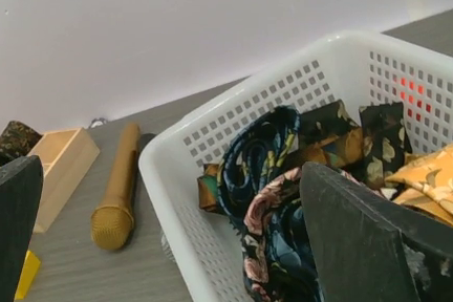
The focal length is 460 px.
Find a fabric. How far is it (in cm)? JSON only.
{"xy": [385, 144], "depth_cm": 40.0}
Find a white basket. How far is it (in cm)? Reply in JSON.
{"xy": [361, 67], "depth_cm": 45.7}
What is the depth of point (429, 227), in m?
0.090
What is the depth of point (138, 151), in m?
0.605
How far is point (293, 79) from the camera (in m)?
0.469
